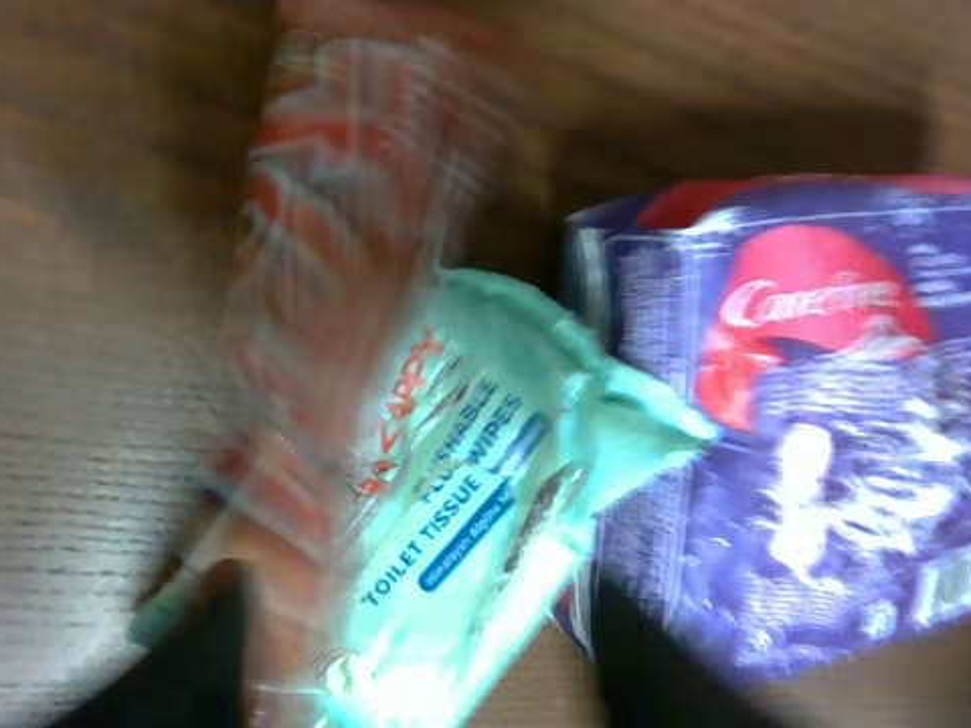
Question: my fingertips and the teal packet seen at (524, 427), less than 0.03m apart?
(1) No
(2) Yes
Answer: 1

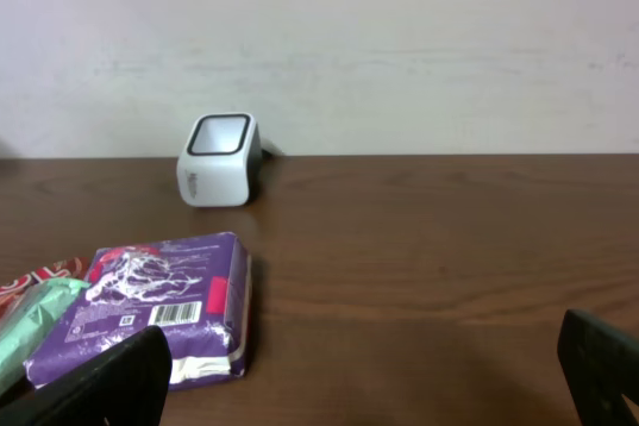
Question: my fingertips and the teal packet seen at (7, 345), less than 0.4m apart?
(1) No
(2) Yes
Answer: 2

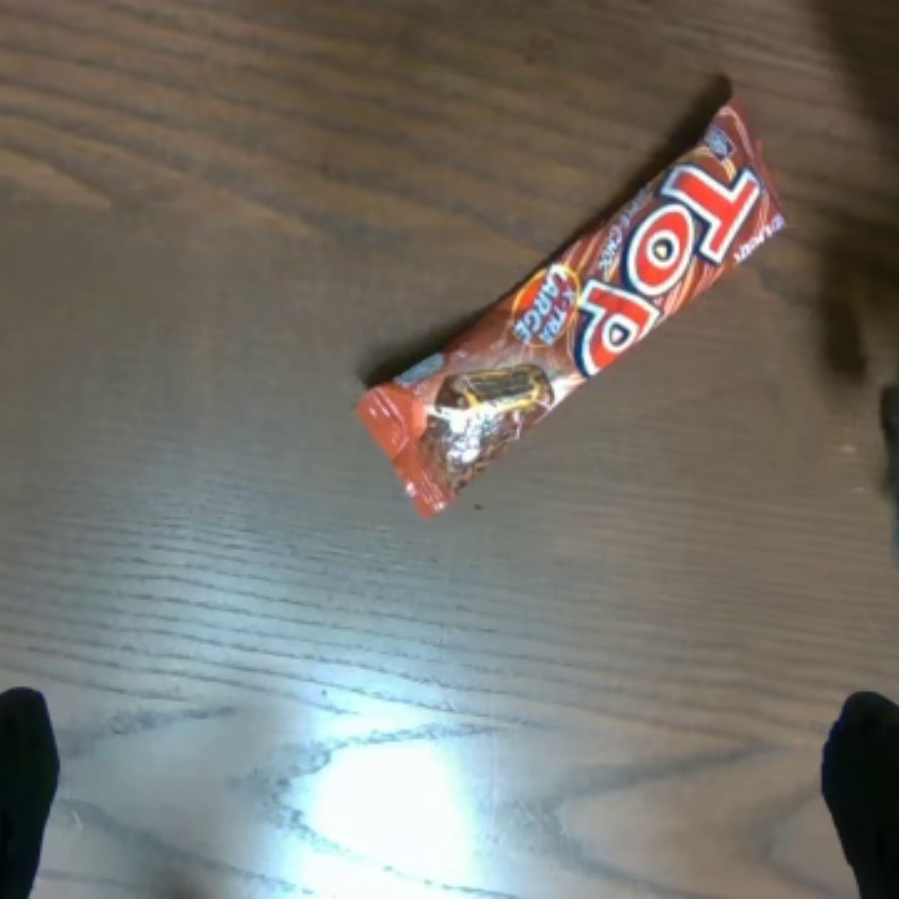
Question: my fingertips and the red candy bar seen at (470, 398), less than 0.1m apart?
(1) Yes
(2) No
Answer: 2

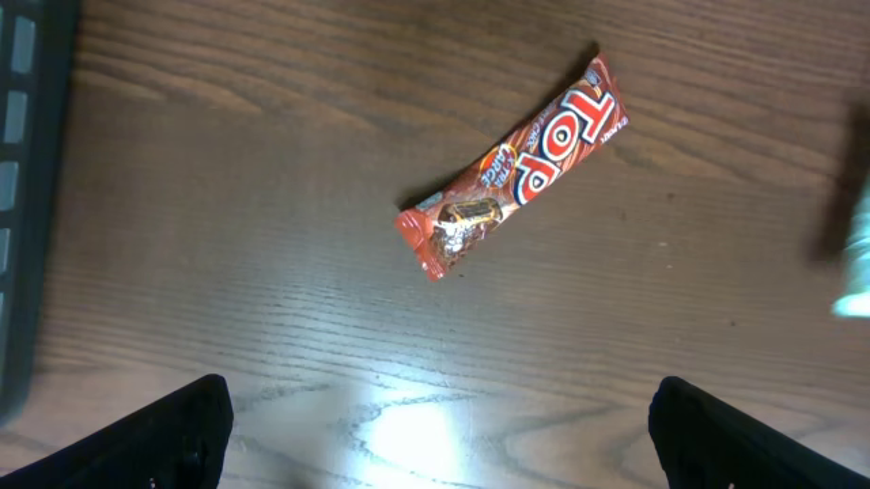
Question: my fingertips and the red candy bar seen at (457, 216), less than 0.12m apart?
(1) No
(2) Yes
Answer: 1

